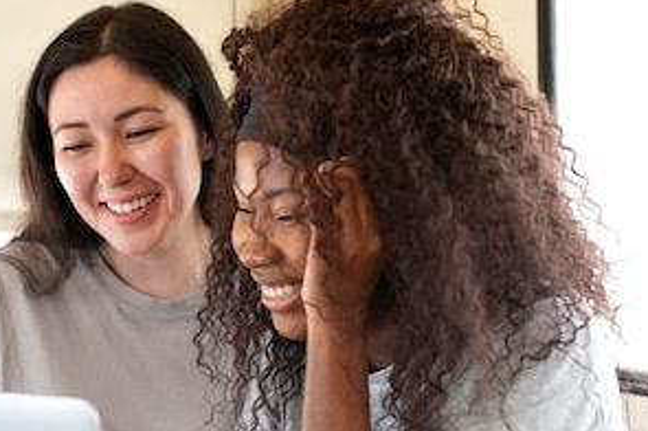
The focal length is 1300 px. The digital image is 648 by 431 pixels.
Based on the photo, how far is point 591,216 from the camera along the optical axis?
181 cm

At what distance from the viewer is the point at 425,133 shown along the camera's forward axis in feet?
5.01

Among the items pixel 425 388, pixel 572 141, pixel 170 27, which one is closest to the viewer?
pixel 425 388

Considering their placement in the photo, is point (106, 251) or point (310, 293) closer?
point (310, 293)

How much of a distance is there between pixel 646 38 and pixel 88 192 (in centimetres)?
142

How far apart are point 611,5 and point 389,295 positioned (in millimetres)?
1574

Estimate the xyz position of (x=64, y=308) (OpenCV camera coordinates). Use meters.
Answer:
(-0.43, 0.15, 2.11)

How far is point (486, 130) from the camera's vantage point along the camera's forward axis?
5.11ft

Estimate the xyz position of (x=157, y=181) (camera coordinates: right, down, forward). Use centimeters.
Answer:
(-26, -5, 202)

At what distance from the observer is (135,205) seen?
2.01 metres

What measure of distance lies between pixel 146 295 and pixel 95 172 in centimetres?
24

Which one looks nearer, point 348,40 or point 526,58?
point 348,40

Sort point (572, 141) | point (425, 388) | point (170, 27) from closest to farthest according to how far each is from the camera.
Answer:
point (425, 388) < point (170, 27) < point (572, 141)

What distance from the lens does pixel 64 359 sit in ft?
6.78

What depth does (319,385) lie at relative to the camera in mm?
1481

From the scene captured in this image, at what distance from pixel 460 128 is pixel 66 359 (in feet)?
2.81

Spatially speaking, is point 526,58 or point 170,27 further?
point 526,58

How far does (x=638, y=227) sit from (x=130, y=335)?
1327mm

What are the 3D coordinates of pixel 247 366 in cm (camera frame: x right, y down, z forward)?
(-11, 21, 179)

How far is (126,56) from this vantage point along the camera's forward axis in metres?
2.03

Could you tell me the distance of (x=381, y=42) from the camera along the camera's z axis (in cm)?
154

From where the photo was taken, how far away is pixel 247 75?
1656mm

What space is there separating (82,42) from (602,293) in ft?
3.05
